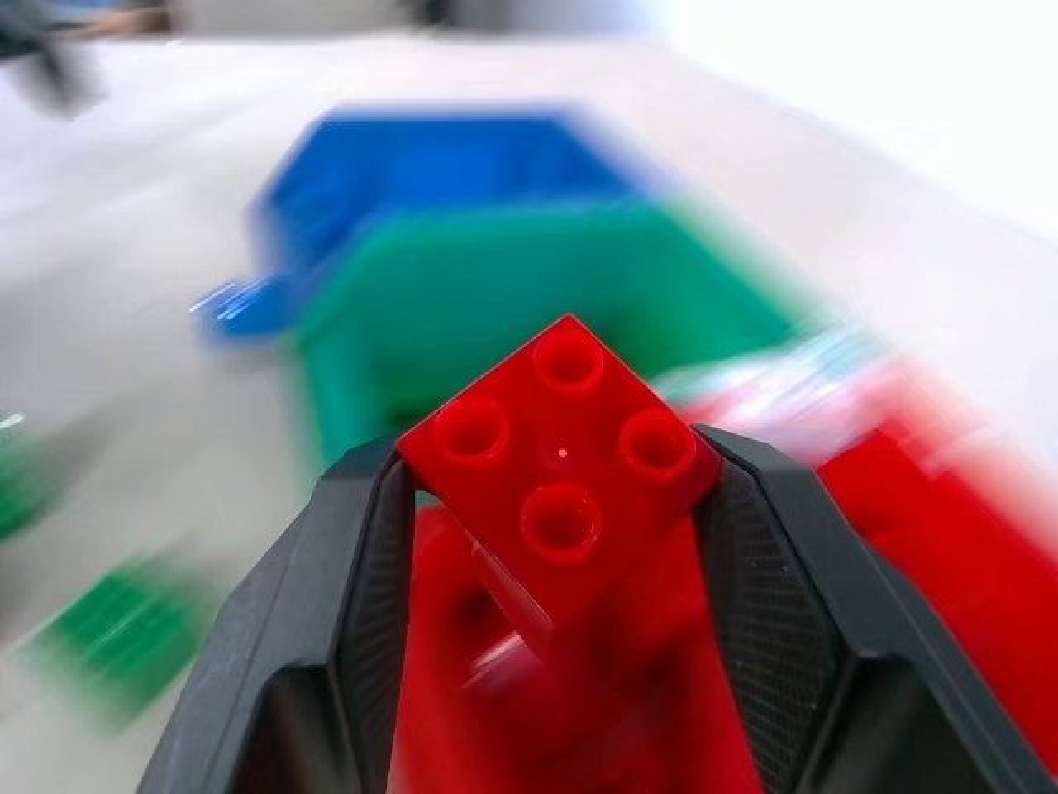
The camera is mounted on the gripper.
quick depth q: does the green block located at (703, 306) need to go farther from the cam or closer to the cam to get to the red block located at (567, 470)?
Closer.

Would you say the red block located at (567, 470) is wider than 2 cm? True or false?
True.

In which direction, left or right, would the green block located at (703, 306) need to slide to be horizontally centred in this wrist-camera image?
Left.

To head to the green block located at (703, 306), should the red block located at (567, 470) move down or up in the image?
Up.

